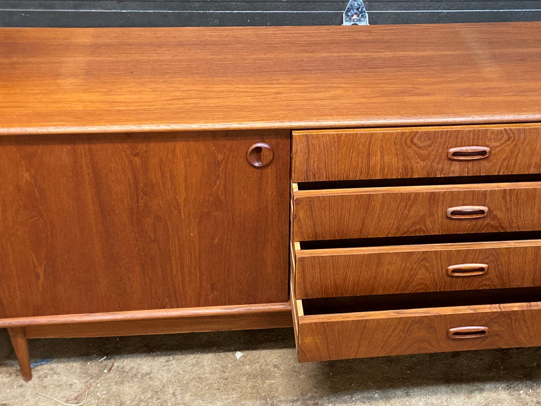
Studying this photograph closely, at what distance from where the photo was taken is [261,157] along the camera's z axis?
4.36 ft

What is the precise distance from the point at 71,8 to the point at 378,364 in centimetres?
111

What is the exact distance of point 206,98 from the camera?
1.35 m

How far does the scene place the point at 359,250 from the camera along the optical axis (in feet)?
4.41

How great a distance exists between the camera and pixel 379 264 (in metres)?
1.36

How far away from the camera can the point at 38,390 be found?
1.63m

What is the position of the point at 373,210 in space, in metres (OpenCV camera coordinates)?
(0.19, 0.01, 1.33)

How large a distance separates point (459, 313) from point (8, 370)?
1041 mm

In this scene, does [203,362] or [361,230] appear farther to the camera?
[203,362]

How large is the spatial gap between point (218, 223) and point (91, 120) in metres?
0.32

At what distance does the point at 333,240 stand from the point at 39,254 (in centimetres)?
59

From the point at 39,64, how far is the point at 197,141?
41 cm

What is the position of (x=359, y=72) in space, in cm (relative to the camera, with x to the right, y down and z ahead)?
(18, -27, 145)

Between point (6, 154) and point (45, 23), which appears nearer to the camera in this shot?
point (6, 154)

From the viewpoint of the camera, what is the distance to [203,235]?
55.9 inches

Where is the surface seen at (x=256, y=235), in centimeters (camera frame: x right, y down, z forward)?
(-3, 7, 143)

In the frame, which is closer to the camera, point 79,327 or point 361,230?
point 361,230

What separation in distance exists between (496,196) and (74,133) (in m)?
0.78

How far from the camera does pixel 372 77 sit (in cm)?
143

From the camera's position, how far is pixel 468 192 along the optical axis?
1.32 meters

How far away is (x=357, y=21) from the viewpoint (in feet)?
5.72
